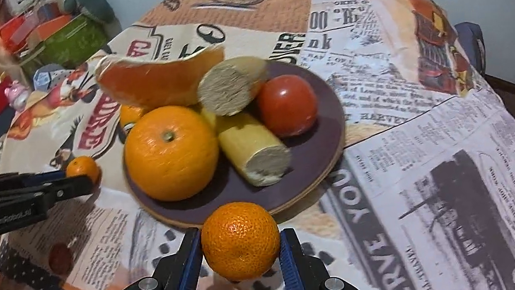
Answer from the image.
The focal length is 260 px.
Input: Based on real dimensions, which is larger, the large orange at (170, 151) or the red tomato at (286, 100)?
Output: large orange
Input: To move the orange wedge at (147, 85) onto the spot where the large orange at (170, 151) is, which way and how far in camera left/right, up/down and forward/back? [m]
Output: 0.020 to the right, then 0.046 down, then 0.007 back
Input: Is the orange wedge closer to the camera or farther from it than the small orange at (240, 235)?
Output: farther
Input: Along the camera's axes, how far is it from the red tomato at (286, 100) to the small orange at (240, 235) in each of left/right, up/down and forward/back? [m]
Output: 0.033 to the left, then 0.078 down, then 0.072 back
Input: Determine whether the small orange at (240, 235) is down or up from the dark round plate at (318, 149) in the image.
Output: down
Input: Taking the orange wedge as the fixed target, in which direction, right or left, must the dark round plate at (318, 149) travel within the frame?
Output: left
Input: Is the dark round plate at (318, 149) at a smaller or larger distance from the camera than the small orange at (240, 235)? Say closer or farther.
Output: farther
